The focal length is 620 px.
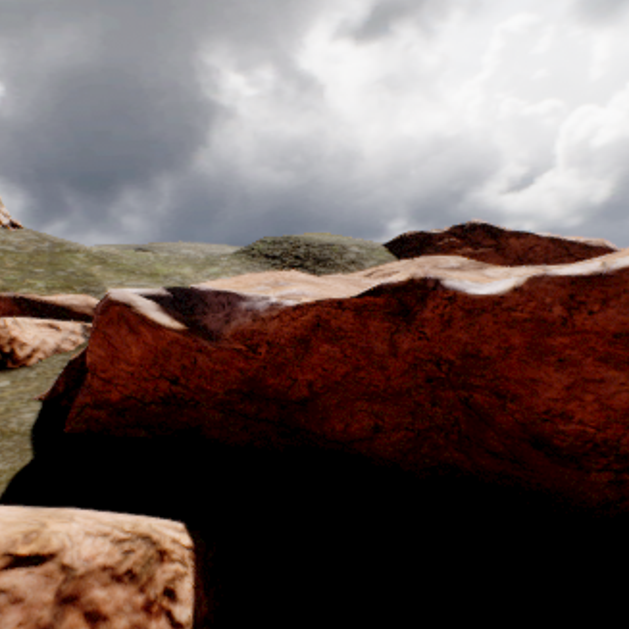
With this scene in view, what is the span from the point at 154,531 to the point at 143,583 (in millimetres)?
1264

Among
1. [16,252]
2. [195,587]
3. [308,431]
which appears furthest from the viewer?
[16,252]

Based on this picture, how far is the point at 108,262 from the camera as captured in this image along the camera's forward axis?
59.8 meters

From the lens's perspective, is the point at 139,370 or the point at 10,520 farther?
the point at 139,370

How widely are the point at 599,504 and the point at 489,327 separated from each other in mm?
6108

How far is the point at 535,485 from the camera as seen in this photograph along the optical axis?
18171mm

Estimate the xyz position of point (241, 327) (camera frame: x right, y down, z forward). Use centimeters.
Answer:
(-234, 47, 1915)

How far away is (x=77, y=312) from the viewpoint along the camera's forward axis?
1484 inches

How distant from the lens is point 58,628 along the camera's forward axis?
11156mm

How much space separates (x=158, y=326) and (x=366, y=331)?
23.1 feet

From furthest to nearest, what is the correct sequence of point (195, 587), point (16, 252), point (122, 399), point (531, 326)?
point (16, 252) → point (122, 399) → point (531, 326) → point (195, 587)

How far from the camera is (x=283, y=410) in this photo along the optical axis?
20.3 meters

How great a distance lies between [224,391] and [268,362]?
2.28 m

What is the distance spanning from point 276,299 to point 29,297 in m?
24.0

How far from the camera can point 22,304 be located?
119 feet

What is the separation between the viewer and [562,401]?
16.0 meters

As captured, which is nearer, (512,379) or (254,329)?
(512,379)

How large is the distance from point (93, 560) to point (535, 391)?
11441 mm

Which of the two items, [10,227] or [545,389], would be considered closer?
[545,389]

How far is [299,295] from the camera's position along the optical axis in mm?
19650

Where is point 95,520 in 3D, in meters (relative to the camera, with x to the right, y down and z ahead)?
(-5.02, 4.71, 13.55)

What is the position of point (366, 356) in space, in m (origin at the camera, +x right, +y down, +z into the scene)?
(1.48, 1.30, 18.31)

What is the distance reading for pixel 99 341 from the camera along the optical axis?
2113 cm
